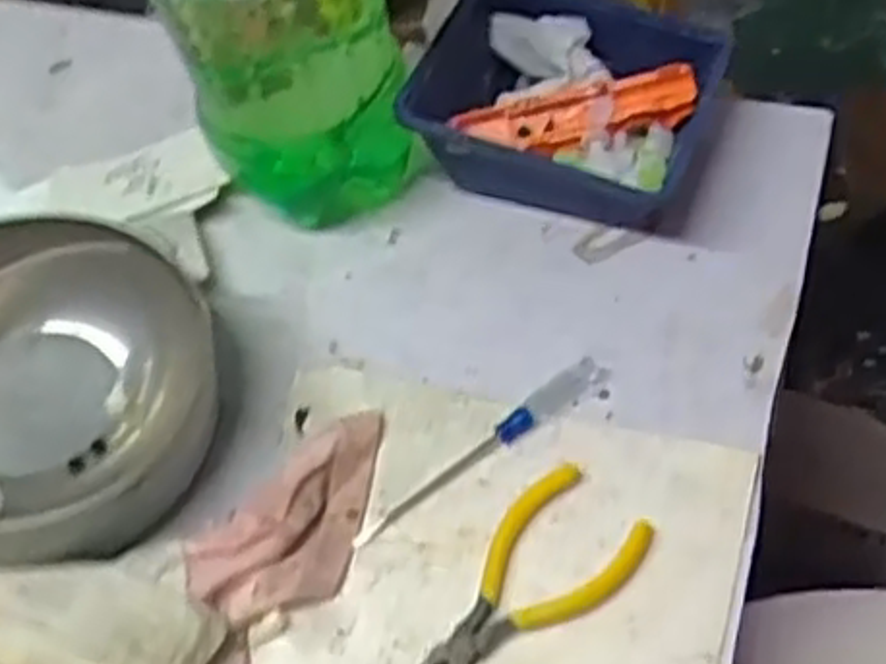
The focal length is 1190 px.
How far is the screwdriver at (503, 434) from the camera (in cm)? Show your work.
Edges: (353, 545), (599, 365)
Physical size parallel to the image plane ≈ 13.2 cm
Size in the image = √((599 - 353)² + (545 - 365)²) = 305 px
Distance from the camera = focal length × physical size / size in the image = 1190 × 13.2 / 305 = 51.5 cm
